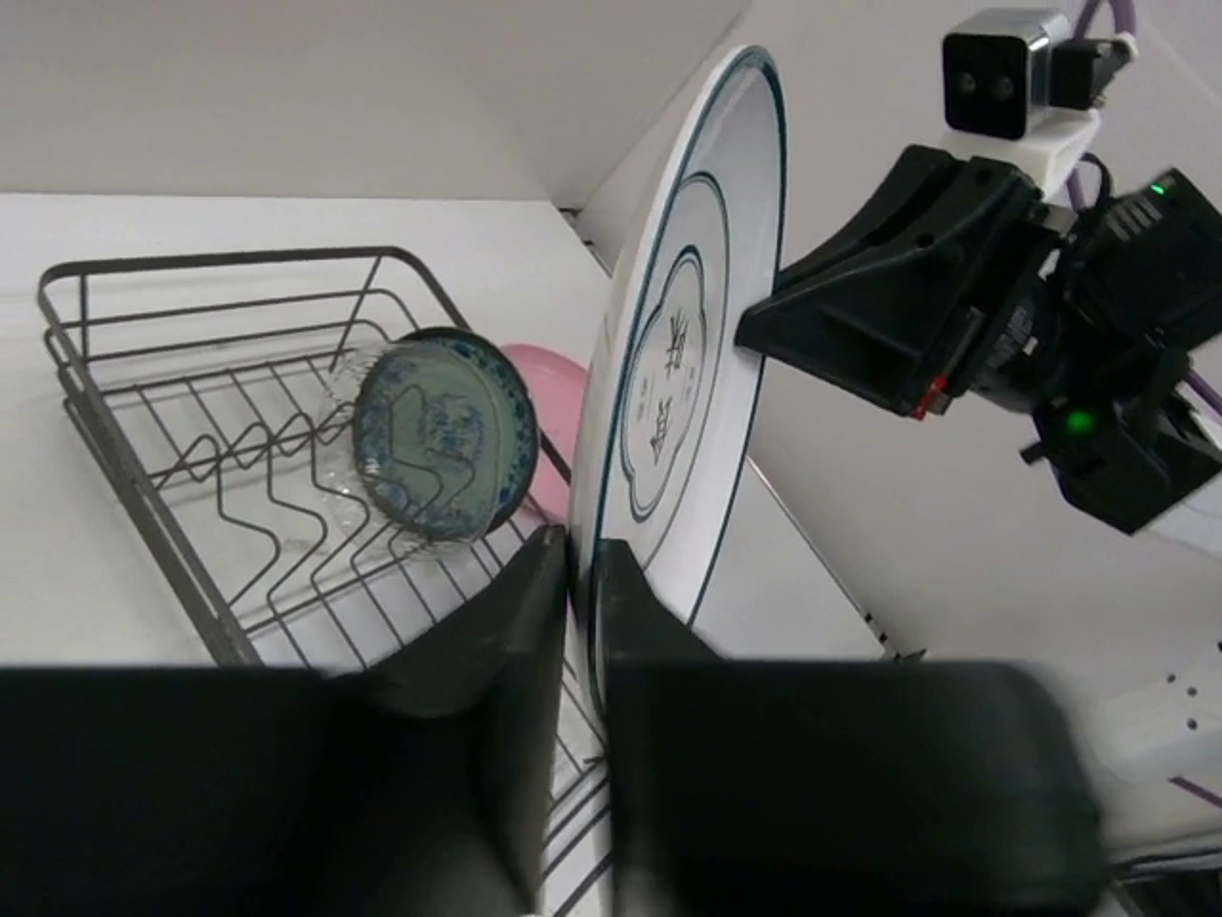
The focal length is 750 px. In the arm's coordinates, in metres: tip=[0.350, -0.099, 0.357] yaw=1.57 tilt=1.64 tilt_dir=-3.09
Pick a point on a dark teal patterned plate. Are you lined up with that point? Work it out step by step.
Dark teal patterned plate: at (443, 419)
Spot straight below the gripper: (165, 908)
Error right in the image ≈ 0.048 m
Error up in the image ≈ 0.295 m
Image right, in the arm's axes = (cos(yaw), sin(yaw)) = (cos(1.57), sin(1.57)) = (0.001, 1.000)
Image up, in the arm's axes = (-sin(yaw), cos(yaw)) = (-1.000, 0.001)
Move = error right × image right + error up × image up = 0.048 × (0.001, 1.000) + 0.295 × (-1.000, 0.001) = (-0.295, 0.048) m
New position = tip + move = (0.350, -0.099) + (-0.295, 0.048) = (0.055, -0.051) m
Length of the move = √((-0.295)² + 0.048²) = 0.299 m
Lined up (within 0.02 m)? 0.299 ≥ 0.02, so no
